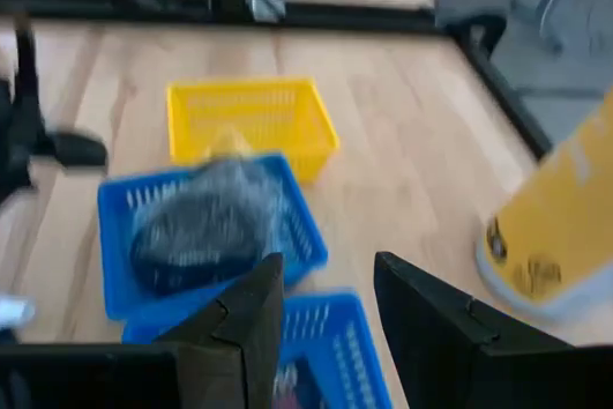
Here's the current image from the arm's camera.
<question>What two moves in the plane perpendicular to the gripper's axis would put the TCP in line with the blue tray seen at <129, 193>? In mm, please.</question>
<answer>Left 138 millimeters / down 40 millimeters.</answer>
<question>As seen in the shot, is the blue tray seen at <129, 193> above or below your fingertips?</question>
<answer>Above.</answer>
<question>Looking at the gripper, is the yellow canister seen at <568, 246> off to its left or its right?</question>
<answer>Right.</answer>
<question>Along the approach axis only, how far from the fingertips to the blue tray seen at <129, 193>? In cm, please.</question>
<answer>18.2 centimeters.</answer>
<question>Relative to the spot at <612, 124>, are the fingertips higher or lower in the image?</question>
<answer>Lower.</answer>
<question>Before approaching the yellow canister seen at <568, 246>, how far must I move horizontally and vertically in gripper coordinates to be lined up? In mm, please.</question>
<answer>Right 186 millimeters / down 65 millimeters.</answer>
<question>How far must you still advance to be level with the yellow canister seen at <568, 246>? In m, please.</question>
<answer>0.140 meters.</answer>
